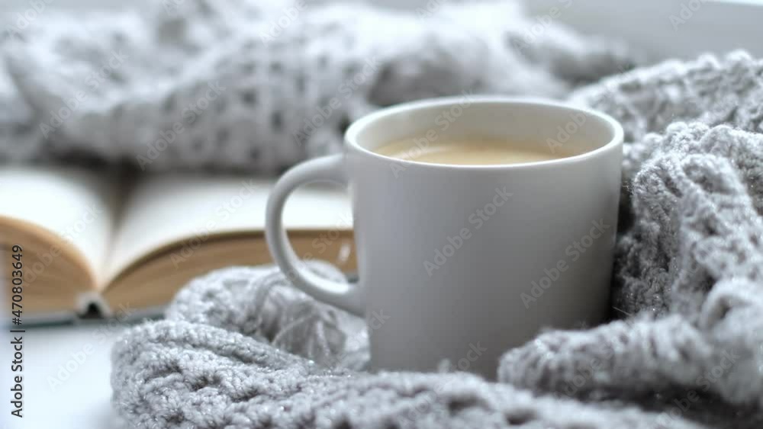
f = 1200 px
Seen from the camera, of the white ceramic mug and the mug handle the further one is the mug handle.
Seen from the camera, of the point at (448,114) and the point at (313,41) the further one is the point at (313,41).
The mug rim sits 15.9 inches from the camera.
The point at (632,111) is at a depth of 16.5 inches.
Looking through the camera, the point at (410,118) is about 15.8 inches away.
